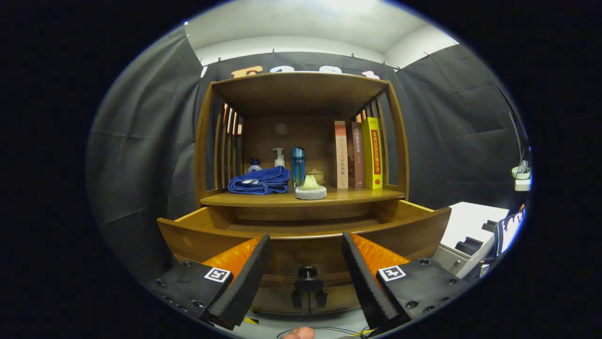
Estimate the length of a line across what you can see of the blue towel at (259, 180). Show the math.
Actual span ≈ 21.2 cm
Opposite edges: (228, 184), (289, 178)
Span in the image = √((289 - 228)² + (184 - 178)²) = 61 px
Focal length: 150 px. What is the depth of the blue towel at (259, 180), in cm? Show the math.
Depth = focal length × actual span / span in the image = 150 × 21.2 / 61 = 52.1 cm
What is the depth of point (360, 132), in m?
0.579
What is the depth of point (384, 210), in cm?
46.9
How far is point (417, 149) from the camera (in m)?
1.208
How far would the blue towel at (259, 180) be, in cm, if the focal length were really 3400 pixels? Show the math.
Depth = focal length × actual span / span in the image = 3400 × 21.2 / 61 = 1181.6 cm
